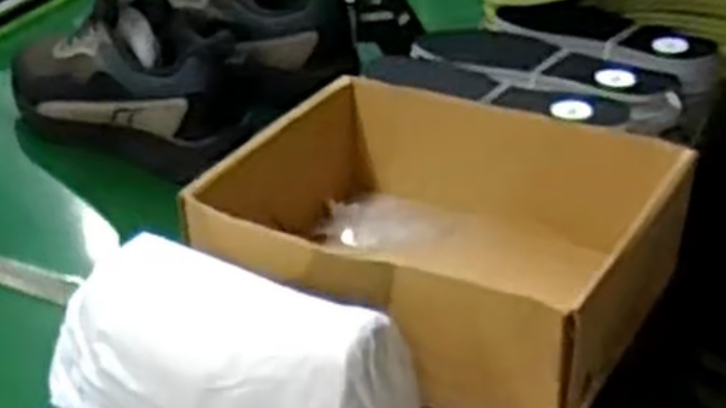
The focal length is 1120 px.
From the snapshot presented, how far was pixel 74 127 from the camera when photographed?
3.250ft

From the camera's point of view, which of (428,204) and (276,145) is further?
(428,204)

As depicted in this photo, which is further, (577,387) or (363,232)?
(363,232)

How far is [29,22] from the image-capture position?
4.208ft

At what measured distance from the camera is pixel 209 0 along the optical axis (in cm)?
104.8

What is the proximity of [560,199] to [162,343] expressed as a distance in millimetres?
346

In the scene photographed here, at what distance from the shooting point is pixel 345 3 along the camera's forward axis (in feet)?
3.476

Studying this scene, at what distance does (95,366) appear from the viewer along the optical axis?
636mm

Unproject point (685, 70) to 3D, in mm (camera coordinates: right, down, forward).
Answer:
(267, -112, 973)

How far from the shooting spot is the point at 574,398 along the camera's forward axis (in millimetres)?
633

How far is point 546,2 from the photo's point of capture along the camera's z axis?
3.395ft

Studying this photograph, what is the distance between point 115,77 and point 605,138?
1.361ft

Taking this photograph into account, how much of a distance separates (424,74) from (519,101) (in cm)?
10.5

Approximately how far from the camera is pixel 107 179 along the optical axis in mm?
978

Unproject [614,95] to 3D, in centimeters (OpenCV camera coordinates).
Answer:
(18.1, -7.9, 84.3)

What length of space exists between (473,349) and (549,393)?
0.149 ft

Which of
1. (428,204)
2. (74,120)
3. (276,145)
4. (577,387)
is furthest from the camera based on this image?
(74,120)

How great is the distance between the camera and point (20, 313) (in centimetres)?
86.6

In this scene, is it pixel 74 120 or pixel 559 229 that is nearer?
pixel 559 229

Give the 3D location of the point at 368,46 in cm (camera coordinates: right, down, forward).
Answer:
(0.5, -15.1, 107.7)

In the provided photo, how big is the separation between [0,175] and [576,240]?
0.573 meters

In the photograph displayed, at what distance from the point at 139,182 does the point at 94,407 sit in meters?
0.342

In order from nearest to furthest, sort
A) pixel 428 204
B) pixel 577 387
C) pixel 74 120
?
pixel 577 387 → pixel 428 204 → pixel 74 120
